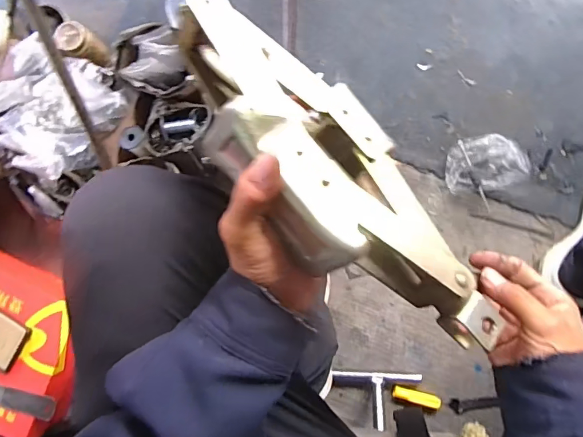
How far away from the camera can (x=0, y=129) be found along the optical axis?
2.027ft

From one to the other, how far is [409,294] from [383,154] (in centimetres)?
10.4

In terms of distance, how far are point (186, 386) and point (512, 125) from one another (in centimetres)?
65.0

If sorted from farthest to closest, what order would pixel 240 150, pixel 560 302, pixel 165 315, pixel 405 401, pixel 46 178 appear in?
1. pixel 405 401
2. pixel 46 178
3. pixel 560 302
4. pixel 165 315
5. pixel 240 150

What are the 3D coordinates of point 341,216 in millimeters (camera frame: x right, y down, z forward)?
(30, -1, 277)

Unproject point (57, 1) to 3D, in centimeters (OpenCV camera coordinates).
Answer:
(-38.6, -35.7, 71.7)

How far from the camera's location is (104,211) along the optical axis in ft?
1.093

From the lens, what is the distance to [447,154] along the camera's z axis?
0.719 meters

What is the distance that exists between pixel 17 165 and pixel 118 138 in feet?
0.477

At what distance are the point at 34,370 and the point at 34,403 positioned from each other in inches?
1.81

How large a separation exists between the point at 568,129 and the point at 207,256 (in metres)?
0.638

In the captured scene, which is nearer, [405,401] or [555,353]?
[555,353]

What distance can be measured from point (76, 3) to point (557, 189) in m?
0.823

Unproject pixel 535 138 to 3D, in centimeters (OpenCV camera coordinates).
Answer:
(37.7, -12.5, 71.6)

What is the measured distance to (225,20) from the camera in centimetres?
29.5

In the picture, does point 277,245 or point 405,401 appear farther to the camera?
point 405,401

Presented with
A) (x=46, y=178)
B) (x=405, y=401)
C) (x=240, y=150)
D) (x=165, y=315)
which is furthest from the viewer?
(x=405, y=401)

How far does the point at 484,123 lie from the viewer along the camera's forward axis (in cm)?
72.1

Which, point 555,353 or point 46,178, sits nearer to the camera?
point 555,353

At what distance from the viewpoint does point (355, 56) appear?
72.6 centimetres

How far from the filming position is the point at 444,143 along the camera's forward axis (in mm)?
720

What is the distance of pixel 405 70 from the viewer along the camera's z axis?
2.372ft

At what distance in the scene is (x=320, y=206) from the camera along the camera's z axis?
0.908 feet
